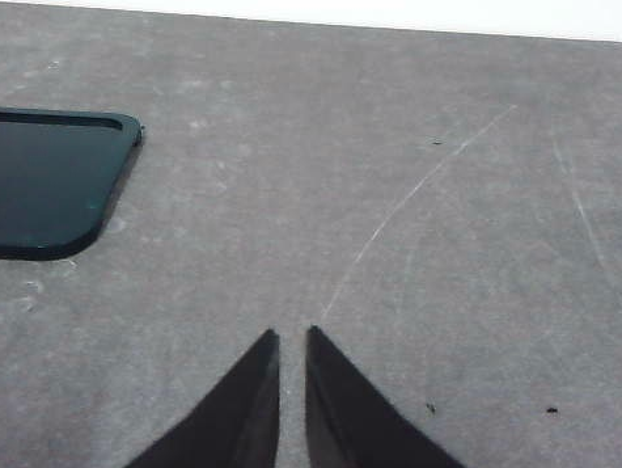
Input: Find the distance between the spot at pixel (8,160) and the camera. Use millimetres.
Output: It's roughly 376 millimetres from the lens.
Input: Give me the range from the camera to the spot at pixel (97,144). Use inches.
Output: Around 15.9 inches.
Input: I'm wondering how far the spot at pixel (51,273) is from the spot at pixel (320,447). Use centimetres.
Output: approx 24.2 centimetres
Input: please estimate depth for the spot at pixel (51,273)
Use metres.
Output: 0.302 metres.
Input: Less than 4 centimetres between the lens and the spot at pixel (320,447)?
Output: No
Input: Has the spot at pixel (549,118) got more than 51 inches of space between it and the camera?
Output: No
